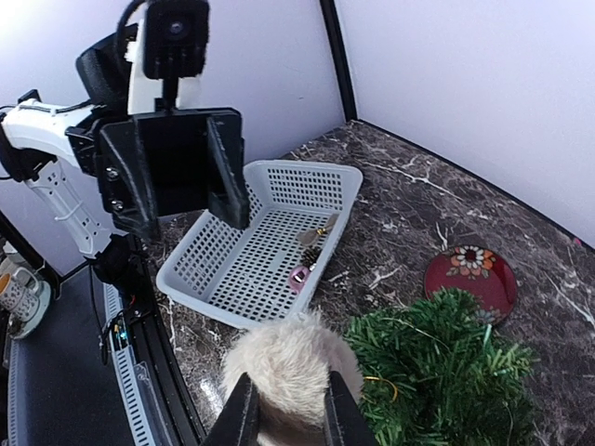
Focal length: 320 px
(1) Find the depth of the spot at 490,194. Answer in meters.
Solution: 0.572
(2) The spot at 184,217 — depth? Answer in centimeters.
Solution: 78.0
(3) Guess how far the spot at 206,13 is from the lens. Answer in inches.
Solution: 5.7
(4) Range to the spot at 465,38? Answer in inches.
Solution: 18.8
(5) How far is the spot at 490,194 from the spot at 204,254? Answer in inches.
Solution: 23.1
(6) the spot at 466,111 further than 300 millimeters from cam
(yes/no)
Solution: Yes.
